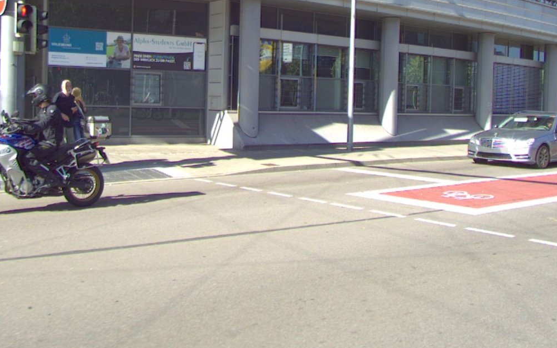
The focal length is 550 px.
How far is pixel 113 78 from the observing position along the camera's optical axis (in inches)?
596

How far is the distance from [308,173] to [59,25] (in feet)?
25.8

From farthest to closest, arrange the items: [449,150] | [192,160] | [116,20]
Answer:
[449,150] > [116,20] > [192,160]

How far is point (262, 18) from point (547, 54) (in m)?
17.4

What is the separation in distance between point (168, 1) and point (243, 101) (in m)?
3.66

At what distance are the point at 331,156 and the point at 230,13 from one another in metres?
5.11

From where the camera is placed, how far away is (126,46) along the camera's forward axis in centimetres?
1519

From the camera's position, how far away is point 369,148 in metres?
17.4

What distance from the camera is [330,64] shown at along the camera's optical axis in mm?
25575

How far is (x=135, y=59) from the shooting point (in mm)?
15413

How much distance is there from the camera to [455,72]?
23.5m

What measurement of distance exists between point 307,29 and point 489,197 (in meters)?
9.59

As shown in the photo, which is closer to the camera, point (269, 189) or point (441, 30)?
point (269, 189)

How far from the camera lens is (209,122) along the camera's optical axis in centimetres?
1685

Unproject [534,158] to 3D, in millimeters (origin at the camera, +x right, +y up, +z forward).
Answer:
(6446, 455, 15334)

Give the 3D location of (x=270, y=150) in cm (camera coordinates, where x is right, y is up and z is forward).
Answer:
(-23, 62, 1529)

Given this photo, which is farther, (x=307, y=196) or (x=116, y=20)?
(x=116, y=20)

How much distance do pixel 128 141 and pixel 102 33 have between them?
10.1ft

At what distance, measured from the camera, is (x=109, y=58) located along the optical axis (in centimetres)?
1503

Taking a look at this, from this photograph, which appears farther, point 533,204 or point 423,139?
point 423,139

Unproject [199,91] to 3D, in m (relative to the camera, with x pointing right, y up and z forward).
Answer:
(-2.41, 2.41, 16.63)

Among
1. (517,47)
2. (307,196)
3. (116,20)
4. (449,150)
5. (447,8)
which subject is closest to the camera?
(307,196)

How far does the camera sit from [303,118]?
57.9 feet
